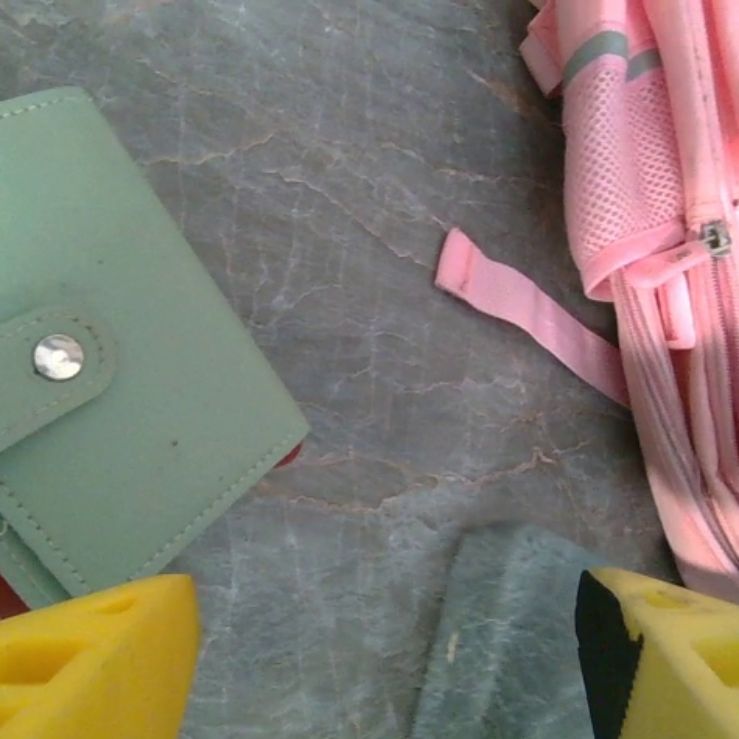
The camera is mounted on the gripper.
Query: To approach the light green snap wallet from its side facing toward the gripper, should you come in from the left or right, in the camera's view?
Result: Right
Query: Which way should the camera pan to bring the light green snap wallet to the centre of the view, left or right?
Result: Left
